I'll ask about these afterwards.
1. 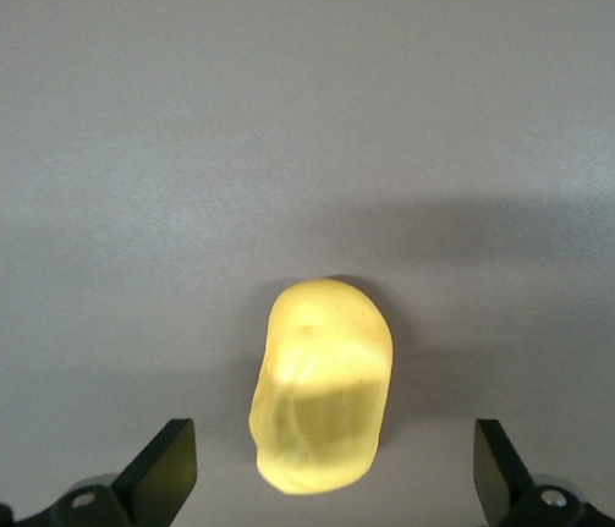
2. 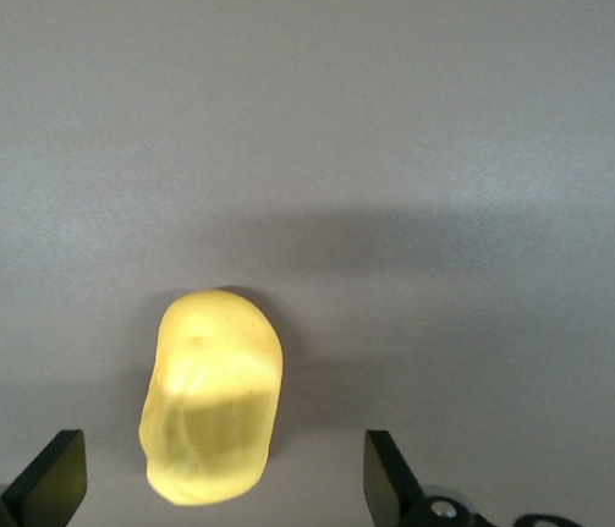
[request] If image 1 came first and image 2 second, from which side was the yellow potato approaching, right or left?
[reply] right
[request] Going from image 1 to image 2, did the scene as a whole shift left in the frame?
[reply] yes
